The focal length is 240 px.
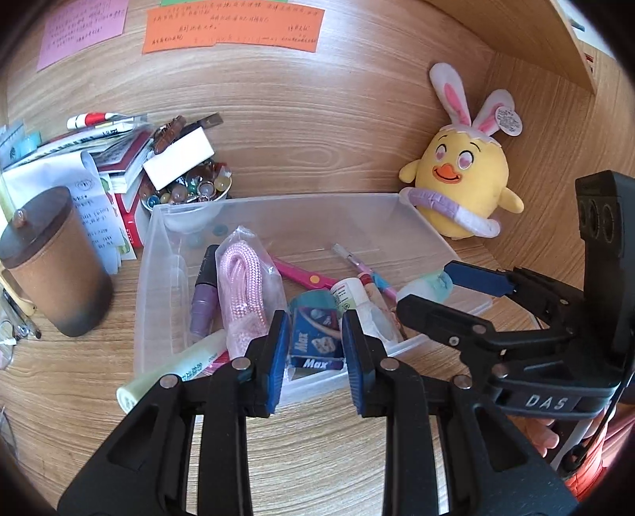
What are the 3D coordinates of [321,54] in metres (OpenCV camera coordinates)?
(0.005, -0.250, 0.225)

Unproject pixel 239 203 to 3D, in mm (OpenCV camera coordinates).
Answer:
(-67, -45, 198)

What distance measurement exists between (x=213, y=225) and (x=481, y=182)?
0.33 metres

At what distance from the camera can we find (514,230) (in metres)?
0.31

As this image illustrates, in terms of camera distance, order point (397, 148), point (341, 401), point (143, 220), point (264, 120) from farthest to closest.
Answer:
point (397, 148) > point (264, 120) > point (143, 220) > point (341, 401)

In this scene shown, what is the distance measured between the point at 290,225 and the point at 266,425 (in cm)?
18.2

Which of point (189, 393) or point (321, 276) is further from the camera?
point (321, 276)

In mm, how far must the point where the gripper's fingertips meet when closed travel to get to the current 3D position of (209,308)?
96

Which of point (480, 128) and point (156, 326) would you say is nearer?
point (156, 326)

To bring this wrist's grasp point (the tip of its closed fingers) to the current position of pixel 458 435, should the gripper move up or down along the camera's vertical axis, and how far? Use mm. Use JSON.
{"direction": "down", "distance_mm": 16}

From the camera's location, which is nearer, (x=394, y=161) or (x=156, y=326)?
(x=156, y=326)

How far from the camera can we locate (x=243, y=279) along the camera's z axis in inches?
5.95

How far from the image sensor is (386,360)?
0.08 m

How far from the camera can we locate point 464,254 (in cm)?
34.0

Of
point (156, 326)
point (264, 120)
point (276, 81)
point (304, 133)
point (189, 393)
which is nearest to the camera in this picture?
point (189, 393)

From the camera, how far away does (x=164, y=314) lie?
0.15 metres

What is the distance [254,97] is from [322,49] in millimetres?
105

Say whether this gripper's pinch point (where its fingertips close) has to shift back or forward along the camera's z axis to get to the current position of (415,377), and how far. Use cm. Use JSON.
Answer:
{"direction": "back", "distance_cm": 6.2}

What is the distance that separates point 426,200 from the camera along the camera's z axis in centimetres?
30.4

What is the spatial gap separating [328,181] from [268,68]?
0.20 metres

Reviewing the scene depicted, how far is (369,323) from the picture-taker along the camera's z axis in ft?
0.58

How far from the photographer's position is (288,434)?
14.2 cm

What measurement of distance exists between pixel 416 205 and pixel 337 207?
180 mm

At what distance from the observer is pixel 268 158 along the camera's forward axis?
312mm

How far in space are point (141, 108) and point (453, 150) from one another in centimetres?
41.6

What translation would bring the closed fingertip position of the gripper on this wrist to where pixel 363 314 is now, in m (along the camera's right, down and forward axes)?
(0.036, 0.010, 0.052)

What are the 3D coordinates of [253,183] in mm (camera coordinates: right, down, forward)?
(-91, -104, 329)
